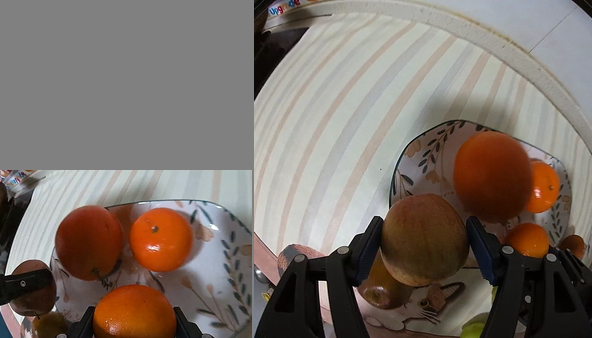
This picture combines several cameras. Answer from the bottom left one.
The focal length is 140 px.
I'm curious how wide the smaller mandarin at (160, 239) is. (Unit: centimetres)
Measured across, the smaller mandarin at (160, 239) comes to 5.7 centimetres.
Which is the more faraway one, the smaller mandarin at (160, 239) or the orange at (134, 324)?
Between the orange at (134, 324) and the smaller mandarin at (160, 239), the one that lies farther from the camera is the smaller mandarin.
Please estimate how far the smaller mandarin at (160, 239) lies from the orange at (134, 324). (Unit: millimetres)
Taking depth into account, the smaller mandarin at (160, 239) and the orange at (134, 324) are 68 millimetres apart.
